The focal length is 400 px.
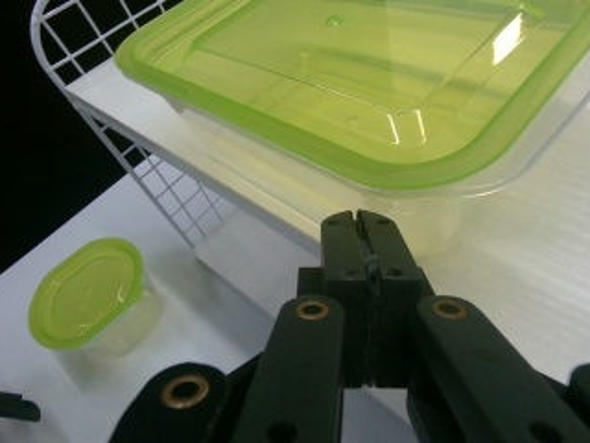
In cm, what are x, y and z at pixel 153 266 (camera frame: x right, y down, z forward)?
(-14.7, 4.8, 43.1)

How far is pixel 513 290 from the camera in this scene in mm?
107

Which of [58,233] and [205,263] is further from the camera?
[58,233]

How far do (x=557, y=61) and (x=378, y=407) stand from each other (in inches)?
10.19

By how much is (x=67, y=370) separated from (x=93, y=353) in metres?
0.026

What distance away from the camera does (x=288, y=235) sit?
0.151m

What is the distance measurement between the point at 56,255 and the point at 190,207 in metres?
0.170

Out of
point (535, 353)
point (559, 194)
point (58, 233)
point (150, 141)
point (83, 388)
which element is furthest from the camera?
point (58, 233)

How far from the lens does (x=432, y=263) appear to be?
0.387 ft

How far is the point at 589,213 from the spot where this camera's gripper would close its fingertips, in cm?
7.4

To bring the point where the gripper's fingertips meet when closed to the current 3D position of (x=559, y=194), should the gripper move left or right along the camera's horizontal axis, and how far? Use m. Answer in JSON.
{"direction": "right", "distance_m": 0.068}

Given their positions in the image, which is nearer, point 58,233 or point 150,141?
point 150,141

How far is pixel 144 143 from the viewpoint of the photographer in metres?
0.215

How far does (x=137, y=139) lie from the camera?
22.0 centimetres

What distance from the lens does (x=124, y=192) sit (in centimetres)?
52.4

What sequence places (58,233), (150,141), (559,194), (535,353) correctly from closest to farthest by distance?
(535,353), (559,194), (150,141), (58,233)

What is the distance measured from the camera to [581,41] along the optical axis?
93 millimetres

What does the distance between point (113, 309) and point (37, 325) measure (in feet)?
0.227

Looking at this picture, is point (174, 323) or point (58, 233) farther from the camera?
point (58, 233)

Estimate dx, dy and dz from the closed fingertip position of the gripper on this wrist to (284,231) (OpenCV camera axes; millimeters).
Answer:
(-20, -3, 40)

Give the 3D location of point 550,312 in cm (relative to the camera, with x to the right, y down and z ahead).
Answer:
(6.7, 2.4, 10.1)

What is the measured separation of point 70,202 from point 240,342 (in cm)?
60.5

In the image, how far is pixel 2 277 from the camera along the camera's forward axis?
490 mm

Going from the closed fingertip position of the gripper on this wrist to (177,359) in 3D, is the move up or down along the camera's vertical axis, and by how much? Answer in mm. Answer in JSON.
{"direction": "down", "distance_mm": 114}

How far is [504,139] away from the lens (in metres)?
0.080

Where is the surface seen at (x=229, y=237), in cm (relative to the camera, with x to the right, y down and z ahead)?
(-6.5, 1.6, 40.7)

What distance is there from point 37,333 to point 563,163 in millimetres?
382
